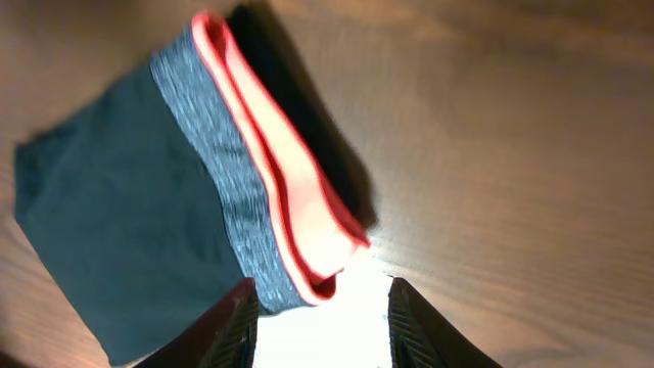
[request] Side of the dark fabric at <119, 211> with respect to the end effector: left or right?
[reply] left
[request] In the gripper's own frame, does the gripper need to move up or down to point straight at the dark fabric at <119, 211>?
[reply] down
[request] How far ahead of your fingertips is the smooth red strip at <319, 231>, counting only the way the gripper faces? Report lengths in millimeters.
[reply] approx. 96 mm
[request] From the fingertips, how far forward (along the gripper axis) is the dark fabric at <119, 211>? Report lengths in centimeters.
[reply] approx. 14.4 cm
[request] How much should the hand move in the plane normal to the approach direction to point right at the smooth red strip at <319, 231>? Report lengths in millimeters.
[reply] 3 mm to the left, then 37 mm down
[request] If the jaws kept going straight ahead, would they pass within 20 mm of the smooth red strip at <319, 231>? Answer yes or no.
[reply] no
